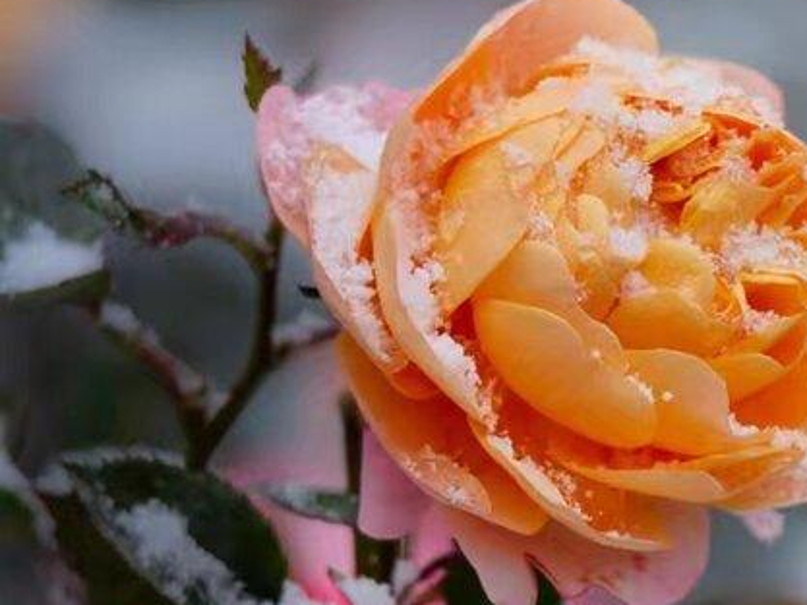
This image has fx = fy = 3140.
breadth of the orange rose at (x=579, y=298): 7.0 cm
the orange rose at (x=579, y=298) z-depth: 37.5 cm
the peach colored petal at (x=333, y=192) depth value: 37.3 cm
